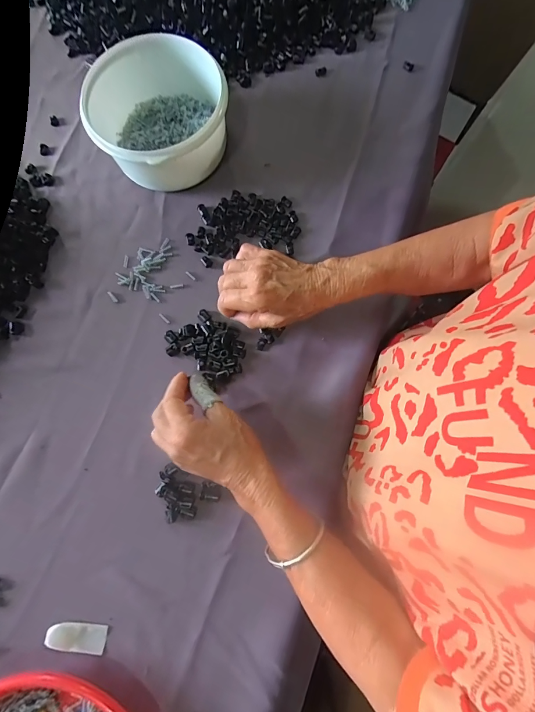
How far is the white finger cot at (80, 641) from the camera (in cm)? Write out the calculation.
Edges: (45, 634), (106, 641)
Physical size ≈ 6.2 cm
Size in the image = √((106 - 45)² + (641 - 634)²) = 61 px
Focal length ≈ 340 px
Distance = focal length · physical size / size in the image = 340 · 6.2 / 61 = 34.6 cm
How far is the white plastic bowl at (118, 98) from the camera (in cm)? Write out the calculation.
Edges: (155, 33), (155, 191)
Physical size ≈ 19.2 cm
Size in the image = 191 - 33 = 158 px
Distance = focal length · physical size / size in the image = 340 · 19.2 / 158 = 41.3 cm
